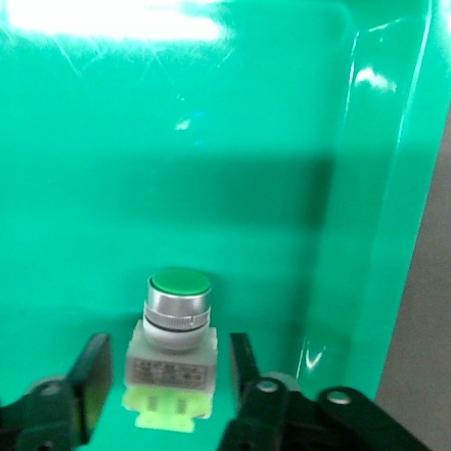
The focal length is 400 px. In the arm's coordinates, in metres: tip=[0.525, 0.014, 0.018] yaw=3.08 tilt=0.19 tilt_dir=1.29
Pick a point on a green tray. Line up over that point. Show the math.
Green tray: at (70, 126)
Spot straight below the gripper: (170, 372)
Gap right in the picture ≈ -0.038 m
Gap up in the picture ≈ 0.100 m
Picture right, in the arm's axes = (cos(yaw), sin(yaw)) = (cos(3.08), sin(3.08)) = (-0.998, 0.062)
Picture up, in the arm's axes = (-sin(yaw), cos(yaw)) = (-0.062, -0.998)
Move = gap right × picture right + gap up × picture up = -0.038 × (-0.998, 0.062) + 0.100 × (-0.062, -0.998) = (0.032, -0.102) m
Goal = tip + move = (0.525, 0.014) + (0.032, -0.102) = (0.557, -0.088) m
Length of the move = √(0.032² + (-0.102)²) = 0.107 m
Already lined up (within 0.02 m)? 0.107 ≥ 0.02, so no
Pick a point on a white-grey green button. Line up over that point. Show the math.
White-grey green button: at (172, 355)
Spot straight below the gripper: (170, 372)
Gap right in the picture ≈ 0.002 m
Gap up in the picture ≈ 0.013 m
Picture right, in the arm's axes = (cos(yaw), sin(yaw)) = (cos(3.08), sin(3.08)) = (-0.998, 0.062)
Picture up, in the arm's axes = (-sin(yaw), cos(yaw)) = (-0.062, -0.998)
Move = gap right × picture right + gap up × picture up = 0.002 × (-0.998, 0.062) + 0.013 × (-0.062, -0.998) = (-0.003, -0.013) m
Goal = tip + move = (0.525, 0.014) + (-0.003, -0.013) = (0.522, 0.001) m
Length of the move = √((-0.003)² + (-0.013)²) = 0.013 m
Already lined up (within 0.02 m)? 0.013 < 0.02, so yes
